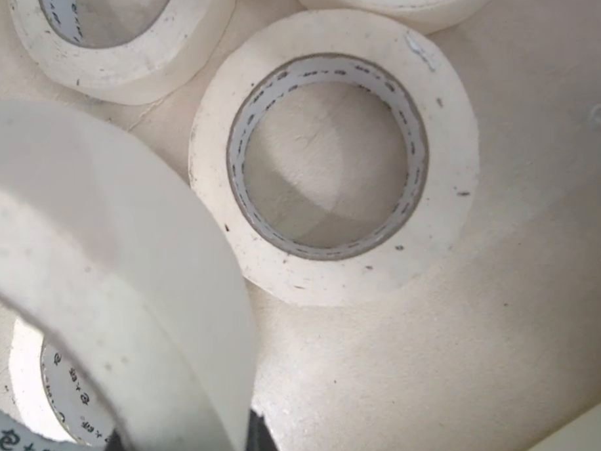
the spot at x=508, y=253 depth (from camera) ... 23.0 cm
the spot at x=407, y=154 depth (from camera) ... 22.4 cm
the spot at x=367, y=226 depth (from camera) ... 23.2 cm
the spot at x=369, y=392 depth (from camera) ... 23.3 cm
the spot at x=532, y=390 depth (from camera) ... 23.0 cm
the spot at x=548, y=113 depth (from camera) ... 22.8 cm
